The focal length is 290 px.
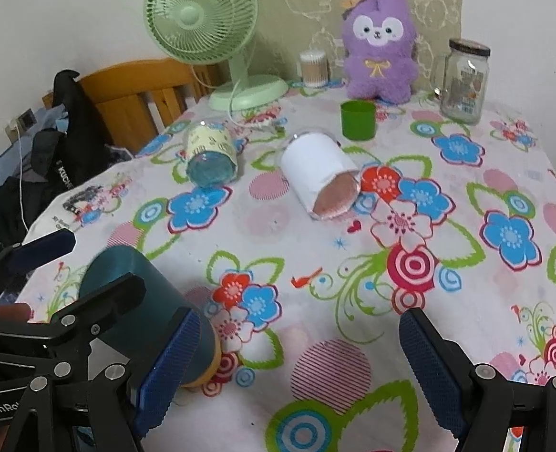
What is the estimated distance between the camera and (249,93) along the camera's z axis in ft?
1.80

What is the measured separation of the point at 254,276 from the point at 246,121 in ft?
1.08

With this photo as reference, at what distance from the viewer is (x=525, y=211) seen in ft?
0.85

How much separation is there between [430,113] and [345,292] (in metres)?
0.39

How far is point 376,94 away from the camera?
0.48 metres

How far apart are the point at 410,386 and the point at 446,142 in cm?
35.0

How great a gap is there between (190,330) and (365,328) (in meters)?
0.15

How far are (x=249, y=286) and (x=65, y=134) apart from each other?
2.952ft

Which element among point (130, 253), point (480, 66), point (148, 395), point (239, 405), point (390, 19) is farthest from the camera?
point (390, 19)

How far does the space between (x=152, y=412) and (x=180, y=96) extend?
33.03 inches

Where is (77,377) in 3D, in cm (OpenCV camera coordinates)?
(-7.5, 5.4, 7.8)

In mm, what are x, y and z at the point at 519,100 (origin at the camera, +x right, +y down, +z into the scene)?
(508, -277, 426)

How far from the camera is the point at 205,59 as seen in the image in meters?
0.47

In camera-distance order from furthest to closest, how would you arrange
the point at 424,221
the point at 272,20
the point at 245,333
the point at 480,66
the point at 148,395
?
the point at 272,20, the point at 480,66, the point at 424,221, the point at 245,333, the point at 148,395

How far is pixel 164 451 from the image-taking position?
0.538 feet

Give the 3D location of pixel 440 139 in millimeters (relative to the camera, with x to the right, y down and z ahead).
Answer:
(243, -133, 380)

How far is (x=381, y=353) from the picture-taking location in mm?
198

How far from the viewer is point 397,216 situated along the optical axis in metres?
0.29

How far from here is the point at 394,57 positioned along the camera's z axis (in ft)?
1.39

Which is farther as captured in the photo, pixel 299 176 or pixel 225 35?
pixel 225 35

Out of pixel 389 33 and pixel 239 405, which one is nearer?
pixel 239 405

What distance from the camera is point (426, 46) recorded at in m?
0.45

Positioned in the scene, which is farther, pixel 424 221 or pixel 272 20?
pixel 272 20
